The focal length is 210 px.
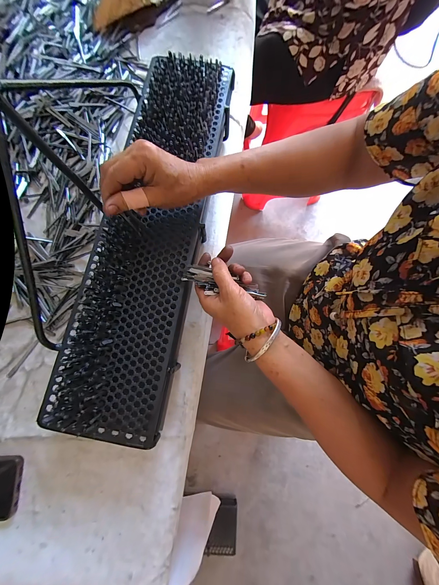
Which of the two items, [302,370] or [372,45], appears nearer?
[302,370]

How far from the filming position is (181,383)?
0.329 meters

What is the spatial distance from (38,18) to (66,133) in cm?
24.8

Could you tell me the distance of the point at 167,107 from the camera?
33.4cm

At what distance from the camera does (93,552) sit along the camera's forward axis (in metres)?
0.291

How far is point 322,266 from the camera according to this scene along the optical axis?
35.8 cm

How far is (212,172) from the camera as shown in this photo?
0.259 meters

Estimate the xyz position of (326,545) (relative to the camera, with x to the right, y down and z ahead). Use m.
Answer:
(0.392, 0.927, 0.779)

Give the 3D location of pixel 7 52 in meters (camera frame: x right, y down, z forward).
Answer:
(-0.387, -0.438, 0.389)

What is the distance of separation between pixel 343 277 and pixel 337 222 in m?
0.818

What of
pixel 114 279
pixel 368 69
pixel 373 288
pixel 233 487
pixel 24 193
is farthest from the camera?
pixel 233 487

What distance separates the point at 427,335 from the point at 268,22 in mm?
827

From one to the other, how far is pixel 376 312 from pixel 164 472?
34.7 centimetres

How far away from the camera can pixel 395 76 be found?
1329 mm

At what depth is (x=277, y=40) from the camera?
50.7cm

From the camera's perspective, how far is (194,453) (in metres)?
0.861

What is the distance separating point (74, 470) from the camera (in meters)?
0.310

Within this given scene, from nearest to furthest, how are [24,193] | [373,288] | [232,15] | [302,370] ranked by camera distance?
[373,288] < [302,370] < [24,193] < [232,15]

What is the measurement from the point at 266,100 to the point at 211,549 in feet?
4.774

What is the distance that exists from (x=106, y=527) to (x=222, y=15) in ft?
3.270

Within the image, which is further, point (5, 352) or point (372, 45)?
point (372, 45)

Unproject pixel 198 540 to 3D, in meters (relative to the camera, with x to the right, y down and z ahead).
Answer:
(-0.038, 0.445, 0.382)
